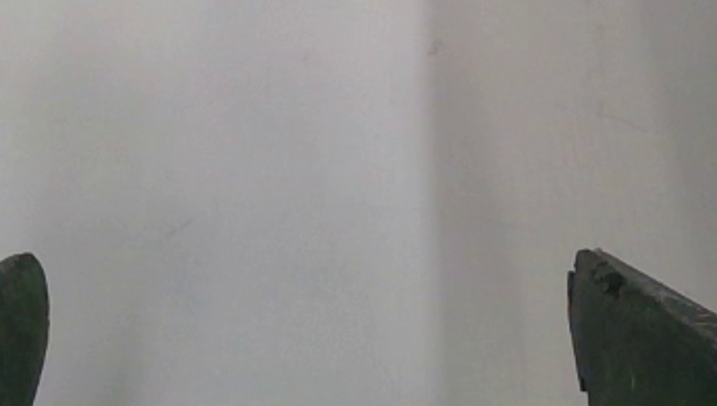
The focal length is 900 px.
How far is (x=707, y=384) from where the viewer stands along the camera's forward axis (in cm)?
10.1

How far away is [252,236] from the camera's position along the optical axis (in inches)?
10.66

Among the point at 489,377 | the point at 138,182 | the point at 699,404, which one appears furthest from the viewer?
the point at 138,182

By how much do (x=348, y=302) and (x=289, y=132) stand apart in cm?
6.5

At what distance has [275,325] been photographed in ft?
0.836

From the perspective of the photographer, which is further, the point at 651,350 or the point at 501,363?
the point at 501,363

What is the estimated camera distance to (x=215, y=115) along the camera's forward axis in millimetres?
296

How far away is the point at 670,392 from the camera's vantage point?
112 millimetres

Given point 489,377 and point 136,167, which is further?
point 136,167

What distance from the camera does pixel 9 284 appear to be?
0.128 meters

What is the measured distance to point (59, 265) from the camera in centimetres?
26.0

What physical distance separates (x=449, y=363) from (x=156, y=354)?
8.2 centimetres

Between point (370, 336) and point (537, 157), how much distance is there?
0.087m

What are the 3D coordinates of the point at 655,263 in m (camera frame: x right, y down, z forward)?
(0.090, 0.018, 0.277)

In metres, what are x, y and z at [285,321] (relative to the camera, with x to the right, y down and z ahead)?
(-0.021, 0.034, 0.256)

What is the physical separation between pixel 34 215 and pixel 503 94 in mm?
160

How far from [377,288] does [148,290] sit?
6.7cm

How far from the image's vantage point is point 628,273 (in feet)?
0.432

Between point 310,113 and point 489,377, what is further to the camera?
point 310,113

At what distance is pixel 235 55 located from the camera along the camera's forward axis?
1.024 ft

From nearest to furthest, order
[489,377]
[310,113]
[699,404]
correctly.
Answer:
[699,404], [489,377], [310,113]

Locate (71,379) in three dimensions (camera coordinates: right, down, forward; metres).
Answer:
(-0.078, 0.048, 0.241)

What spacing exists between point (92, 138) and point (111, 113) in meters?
0.012
